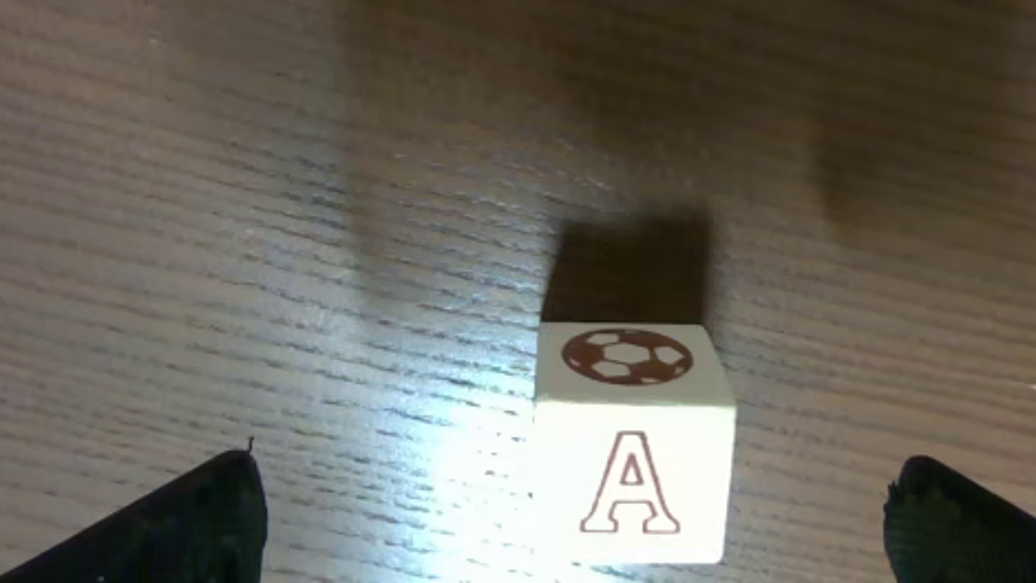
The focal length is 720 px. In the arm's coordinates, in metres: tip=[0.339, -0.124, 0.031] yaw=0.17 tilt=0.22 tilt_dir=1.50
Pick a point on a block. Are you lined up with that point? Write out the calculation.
Block: at (632, 405)
Spot straight below the gripper: (568, 454)
Gap right in the picture ≈ 0.009 m
Gap up in the picture ≈ 0.008 m
Picture right, in the arm's axes = (cos(yaw), sin(yaw)) = (cos(0.17), sin(0.17)) = (0.986, 0.169)
Picture up, in the arm's axes = (-sin(yaw), cos(yaw)) = (-0.169, 0.986)
Move = gap right × picture right + gap up × picture up = 0.009 × (0.986, 0.169) + 0.008 × (-0.169, 0.986) = (0.008, 0.009) m
New position = tip + move = (0.339, -0.124) + (0.008, 0.009) = (0.347, -0.115) m
Length of the move = √(0.008² + 0.009²) = 0.012 m
Lined up (within 0.02 m)? 0.012 < 0.02, so yes
